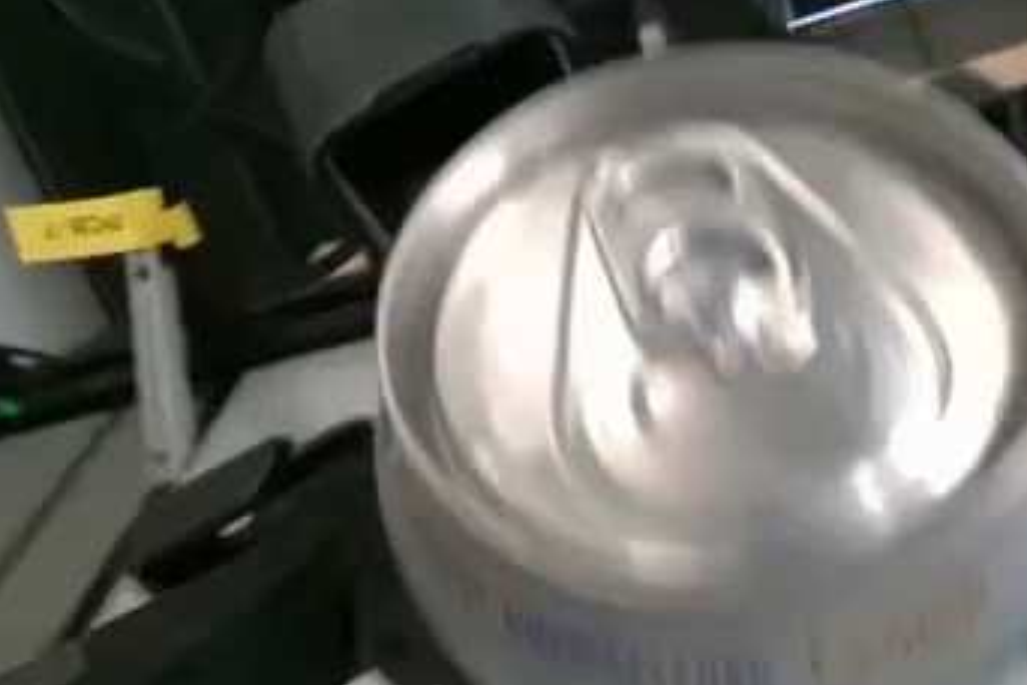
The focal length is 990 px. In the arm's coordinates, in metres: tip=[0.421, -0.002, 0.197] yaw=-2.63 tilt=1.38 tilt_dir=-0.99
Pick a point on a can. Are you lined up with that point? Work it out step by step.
Can: pixel (737, 488)
Spot straight below the gripper: (700, 556)
Offset right in the picture ~ 0.008 m
Offset up in the picture ~ -0.022 m, after correcting for the viewing angle (in raw pixels, the point is above the landing spot)
Picture right, in the arm's axes = (cos(yaw), sin(yaw)) = (cos(-2.63), sin(-2.63)) = (-0.872, -0.490)
Picture up, in the arm's axes = (-sin(yaw), cos(yaw)) = (0.490, -0.872)
Move = offset right * picture right + offset up * picture up = 0.008 * (-0.872, -0.490) + (-0.022) * (0.490, -0.872) = (-0.018, 0.015) m
Goal = tip + move = (0.421, -0.002) + (-0.018, 0.015) = (0.403, 0.013) m
Distance to move = sqrt((-0.018)**2 + 0.015**2) = 0.023 m
Lined up (within 0.02 m)? 0.023 >= 0.02, so no
